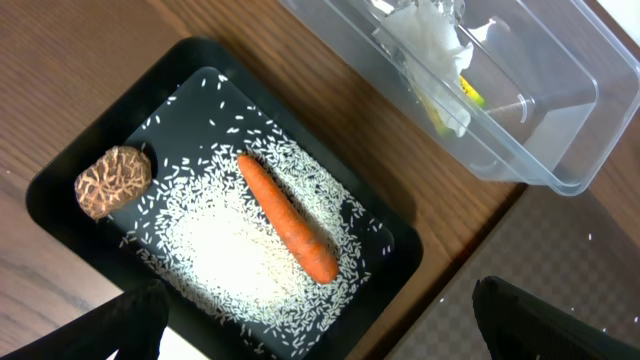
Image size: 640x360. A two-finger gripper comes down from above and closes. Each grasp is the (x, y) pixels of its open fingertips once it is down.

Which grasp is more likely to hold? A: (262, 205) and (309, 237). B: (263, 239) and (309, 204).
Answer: B

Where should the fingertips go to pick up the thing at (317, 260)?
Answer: [[263, 234], [305, 203]]

